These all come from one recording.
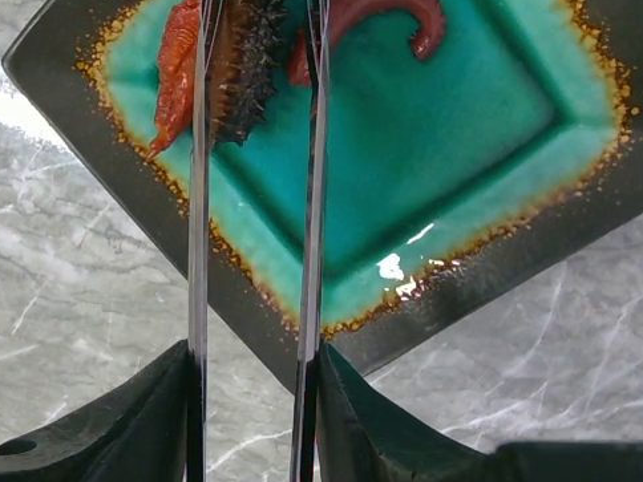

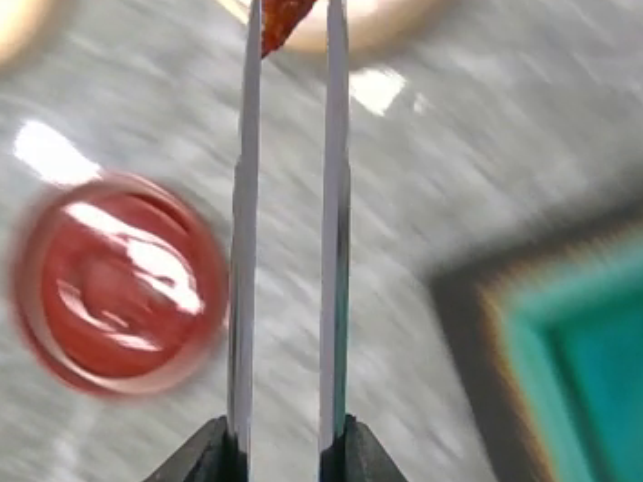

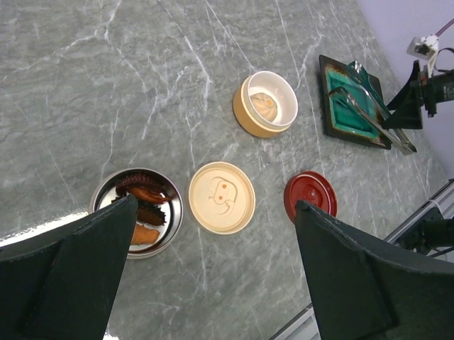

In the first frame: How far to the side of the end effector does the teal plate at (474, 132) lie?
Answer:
Right 86 mm
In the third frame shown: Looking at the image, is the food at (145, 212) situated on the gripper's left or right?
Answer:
Left
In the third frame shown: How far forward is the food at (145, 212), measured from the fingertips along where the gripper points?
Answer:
107 mm
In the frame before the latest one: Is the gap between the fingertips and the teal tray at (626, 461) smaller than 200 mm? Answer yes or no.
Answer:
No
